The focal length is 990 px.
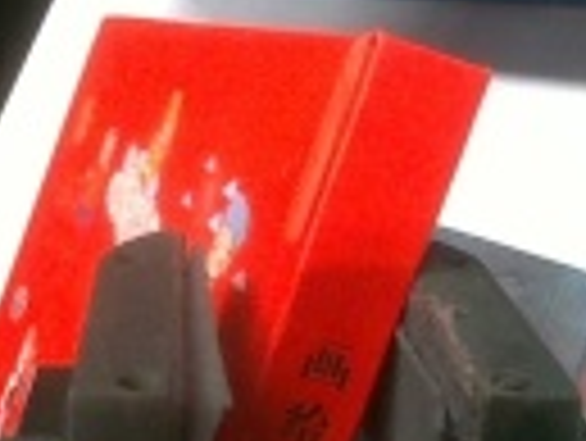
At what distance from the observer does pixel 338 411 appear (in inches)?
3.64

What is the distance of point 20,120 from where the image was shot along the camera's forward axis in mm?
418

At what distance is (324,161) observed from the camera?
0.087 m

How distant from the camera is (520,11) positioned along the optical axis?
0.852ft

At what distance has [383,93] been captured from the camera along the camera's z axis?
0.086 m

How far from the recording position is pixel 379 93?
0.086m

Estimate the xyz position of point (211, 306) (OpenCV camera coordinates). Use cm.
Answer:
(-0.8, 0.8, 9.3)

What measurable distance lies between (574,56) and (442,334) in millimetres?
175

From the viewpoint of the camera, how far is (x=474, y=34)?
0.267 m

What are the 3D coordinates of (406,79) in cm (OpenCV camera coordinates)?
(1.0, -1.2, 8.7)

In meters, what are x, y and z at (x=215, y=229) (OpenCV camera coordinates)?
(-0.009, 0.001, 0.107)

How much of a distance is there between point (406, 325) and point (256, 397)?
0.60 inches

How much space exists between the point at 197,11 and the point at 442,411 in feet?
0.969

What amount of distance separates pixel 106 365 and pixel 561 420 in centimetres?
3.5

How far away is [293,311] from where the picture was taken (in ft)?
0.289

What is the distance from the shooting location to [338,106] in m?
0.087
